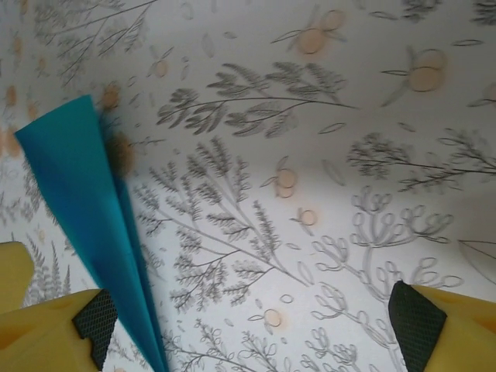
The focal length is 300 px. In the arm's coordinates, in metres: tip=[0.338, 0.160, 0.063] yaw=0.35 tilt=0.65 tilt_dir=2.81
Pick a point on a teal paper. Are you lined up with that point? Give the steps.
Teal paper: pixel (63, 142)
Going straight down, the gripper lands at: (310, 259)
Error right in the image: about -0.162 m
Error up in the image: about 0.061 m
Image right, in the arm's axes = (cos(yaw), sin(yaw)) = (cos(0.35), sin(0.35)) = (0.939, 0.343)
Image up, in the arm's axes = (-sin(yaw), cos(yaw)) = (-0.343, 0.939)
Move = error right * image right + error up * image up = -0.162 * (0.939, 0.343) + 0.061 * (-0.343, 0.939) = (-0.173, 0.002) m
Target = tip + move = (0.338, 0.160) + (-0.173, 0.002) = (0.165, 0.162) m
Length of the move = sqrt((-0.173)^2 + 0.002^2) = 0.173 m
Lined up (within 0.02 m)? 0.173 >= 0.02, so no
